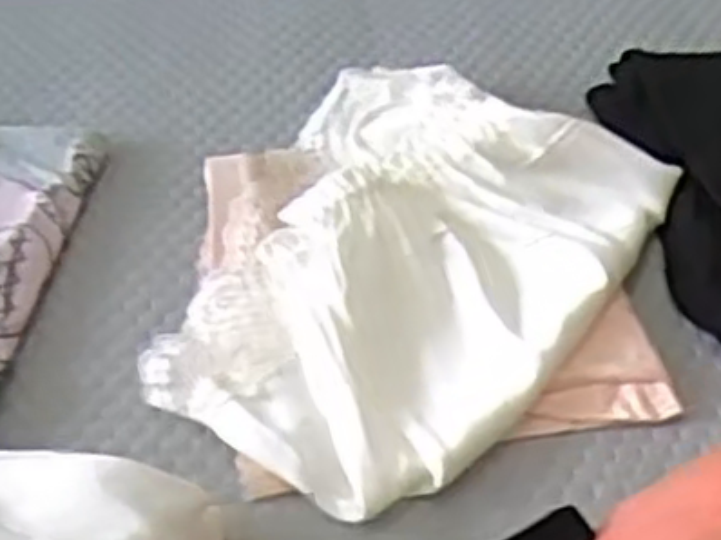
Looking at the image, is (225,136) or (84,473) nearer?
(84,473)

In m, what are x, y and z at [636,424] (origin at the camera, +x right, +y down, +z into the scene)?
(0.119, 0.067, 0.534)

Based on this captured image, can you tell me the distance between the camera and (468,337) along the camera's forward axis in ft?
1.797

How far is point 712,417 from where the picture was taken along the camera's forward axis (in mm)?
542

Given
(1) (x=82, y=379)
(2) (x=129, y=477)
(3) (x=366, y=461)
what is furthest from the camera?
(1) (x=82, y=379)

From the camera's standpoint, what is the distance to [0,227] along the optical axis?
605 millimetres

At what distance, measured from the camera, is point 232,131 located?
69.7 cm

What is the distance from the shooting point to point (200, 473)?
1.750 ft

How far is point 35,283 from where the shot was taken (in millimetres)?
585

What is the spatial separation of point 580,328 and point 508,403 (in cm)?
5.5

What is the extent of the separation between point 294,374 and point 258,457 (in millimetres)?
38

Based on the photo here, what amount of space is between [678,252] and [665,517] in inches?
7.98

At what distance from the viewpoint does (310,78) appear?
2.416 feet

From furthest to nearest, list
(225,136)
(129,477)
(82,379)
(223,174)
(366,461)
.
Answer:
(225,136), (223,174), (82,379), (366,461), (129,477)

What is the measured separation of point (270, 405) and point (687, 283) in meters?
0.206

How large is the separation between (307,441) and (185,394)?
0.057 m

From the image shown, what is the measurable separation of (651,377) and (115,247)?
0.877 ft

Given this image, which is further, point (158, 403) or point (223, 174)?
point (223, 174)

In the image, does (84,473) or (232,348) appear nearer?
(84,473)

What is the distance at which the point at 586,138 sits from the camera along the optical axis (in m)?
0.624

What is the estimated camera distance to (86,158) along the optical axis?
25.47 inches

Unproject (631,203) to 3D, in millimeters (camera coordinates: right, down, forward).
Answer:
(135, -33, 622)

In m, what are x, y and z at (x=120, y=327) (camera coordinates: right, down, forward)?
(-0.111, 0.026, 0.580)
